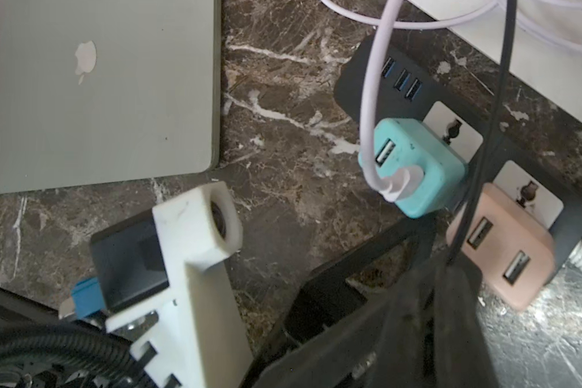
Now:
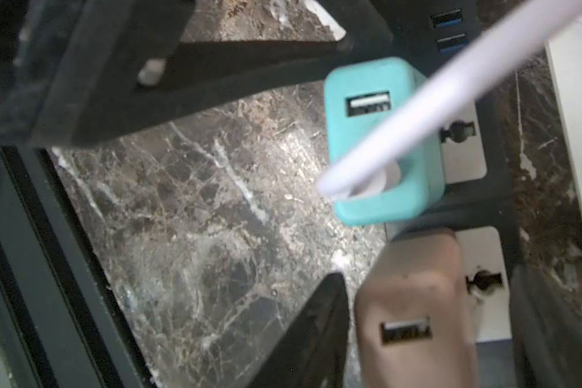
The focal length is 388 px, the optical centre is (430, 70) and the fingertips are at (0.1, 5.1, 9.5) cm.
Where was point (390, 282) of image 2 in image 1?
[466, 226]
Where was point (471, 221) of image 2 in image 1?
[495, 169]
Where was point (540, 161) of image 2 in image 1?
[524, 106]
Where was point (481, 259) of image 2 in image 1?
[515, 183]
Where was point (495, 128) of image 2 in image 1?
[477, 112]
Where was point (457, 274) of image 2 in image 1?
[505, 200]
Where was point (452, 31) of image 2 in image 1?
[410, 84]
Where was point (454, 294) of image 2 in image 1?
[510, 211]
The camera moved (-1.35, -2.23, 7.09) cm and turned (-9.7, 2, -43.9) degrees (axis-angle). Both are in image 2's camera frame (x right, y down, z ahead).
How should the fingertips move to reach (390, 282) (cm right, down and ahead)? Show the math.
Same point in image 1: (466, 226)
Lens distortion: small
Without the rotation = (466, 226) rotated by (9.7, -2, 43.9) degrees = (363, 138)
Shift in y = 138 - 282 = -144 px
Pixels from centre = 138 - 70 = 68 px
Depth = (focal length * move down - pixels from centre * move ahead) / shift = (388 * (-2.23) - 68 * 7.09) / (-144) = (-865.24 - 482.12) / (-144) = -1347.36 / (-144) = 9.4 cm
Right of the camera: about -1.0 cm
Down from the camera: about 4.8 cm
From the fingertips = (right, down, depth) - fingertips = (-1.0, 4.8, 9.4) - (0.1, 5.1, 9.5) = (-1.1, -0.3, -0.1) cm
Between the fingers? yes
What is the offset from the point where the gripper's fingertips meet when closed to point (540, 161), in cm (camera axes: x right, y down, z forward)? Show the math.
Same point in image 1: (524, 106)
Lens distortion: small
Without the rotation = (524, 106) rotated by (9.7, -2, 43.9) degrees = (483, 95)
Shift in y = 95 - 161 = -66 px
Pixels from centre = 95 - 70 = 25 px
Depth = (focal length * move down - pixels from centre * move ahead) / shift = (388 * (-2.23) - 25 * 7.09) / (-66) = (-865.24 - 177.25) / (-66) = -1042.49 / (-66) = 15.8 cm
Right of the camera: about 4.5 cm
Down from the camera: about 3.4 cm
From the fingertips = (right, down, depth) - fingertips = (4.5, 3.4, 15.8) - (0.1, 5.1, 9.5) = (4.4, -1.7, 6.3) cm
Between the fingers? no
